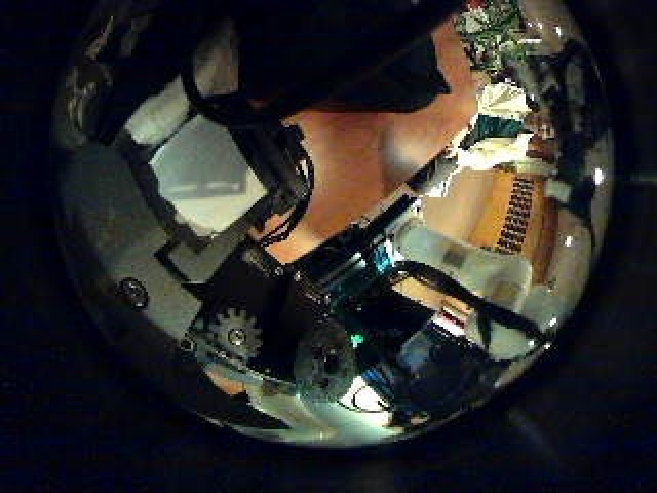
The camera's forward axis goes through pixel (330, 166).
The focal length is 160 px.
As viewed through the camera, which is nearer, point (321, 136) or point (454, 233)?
point (321, 136)

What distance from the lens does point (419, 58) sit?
23.5cm

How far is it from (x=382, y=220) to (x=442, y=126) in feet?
0.838

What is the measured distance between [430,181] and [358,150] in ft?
2.283

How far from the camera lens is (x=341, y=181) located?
0.630 feet

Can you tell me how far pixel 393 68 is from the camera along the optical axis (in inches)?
8.09

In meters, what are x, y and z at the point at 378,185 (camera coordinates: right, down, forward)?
(0.070, 0.029, 0.221)

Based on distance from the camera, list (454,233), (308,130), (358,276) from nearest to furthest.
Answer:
(308,130)
(358,276)
(454,233)

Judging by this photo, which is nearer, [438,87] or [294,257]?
[294,257]

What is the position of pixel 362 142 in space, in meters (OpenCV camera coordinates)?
(0.041, -0.031, 0.200)

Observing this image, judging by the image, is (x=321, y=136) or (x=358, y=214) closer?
(x=321, y=136)

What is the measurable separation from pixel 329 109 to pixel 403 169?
0.157 meters

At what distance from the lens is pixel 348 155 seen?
0.630 feet

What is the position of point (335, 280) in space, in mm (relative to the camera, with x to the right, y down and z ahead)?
(10, 236, 276)

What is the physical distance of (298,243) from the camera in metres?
0.175

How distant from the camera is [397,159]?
0.233 metres

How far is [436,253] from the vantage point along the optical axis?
248 millimetres

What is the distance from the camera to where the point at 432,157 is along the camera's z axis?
28.3 cm

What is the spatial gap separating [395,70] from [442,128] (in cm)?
18.4

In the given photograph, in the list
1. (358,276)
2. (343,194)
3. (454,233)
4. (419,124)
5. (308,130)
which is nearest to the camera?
(308,130)

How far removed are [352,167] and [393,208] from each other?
0.767ft

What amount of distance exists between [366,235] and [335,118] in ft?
0.861

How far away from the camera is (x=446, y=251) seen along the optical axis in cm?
23.4
